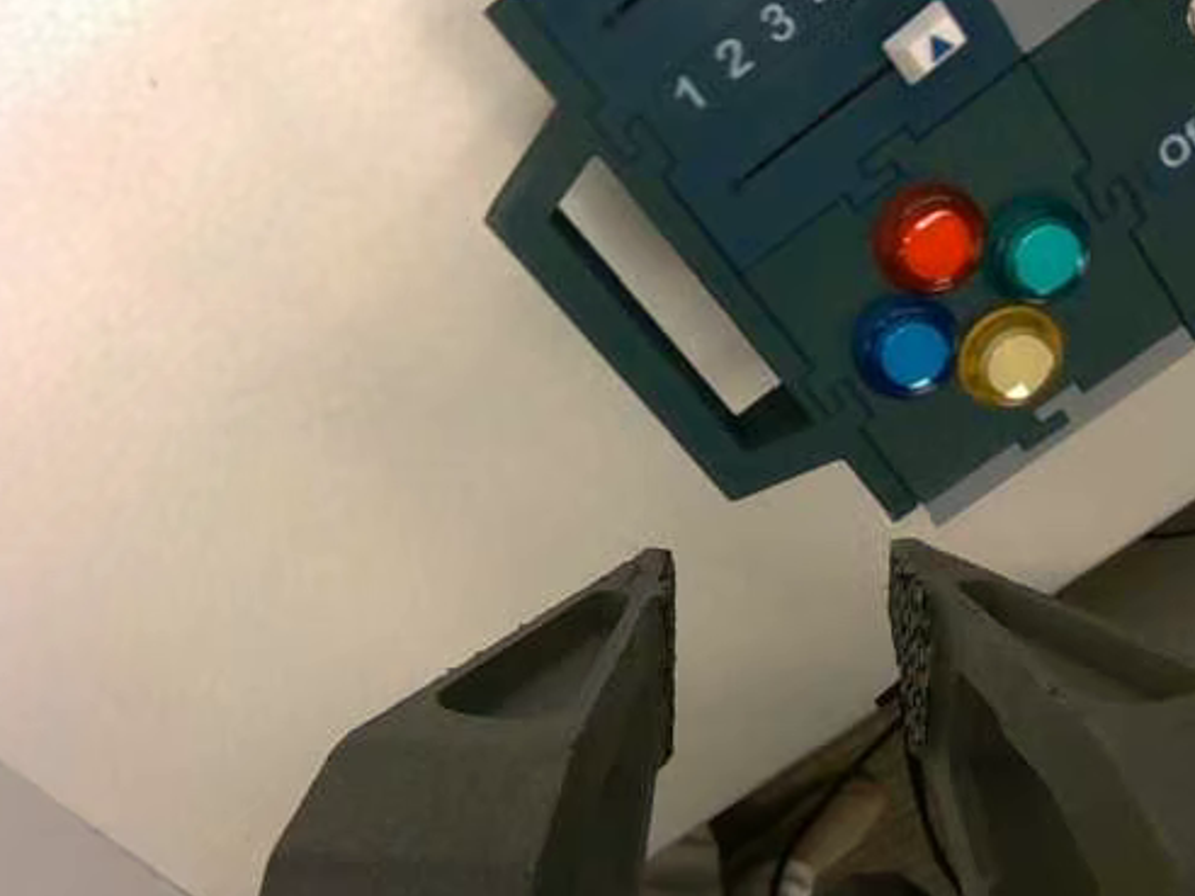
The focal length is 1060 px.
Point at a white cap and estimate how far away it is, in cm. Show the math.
Position in the image: (929, 42)
Edge pixels: (893, 67), (956, 17)
Apparent size = √((956 - 893)² + (67 - 17)²) = 80 px
Real size ≈ 2.0 cm
Depth = focal length × real size / apparent size = 1060 × 2.0 / 80 = 26.5 cm
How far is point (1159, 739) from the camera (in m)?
0.065
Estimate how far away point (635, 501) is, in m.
0.432
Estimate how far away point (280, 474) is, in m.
0.413
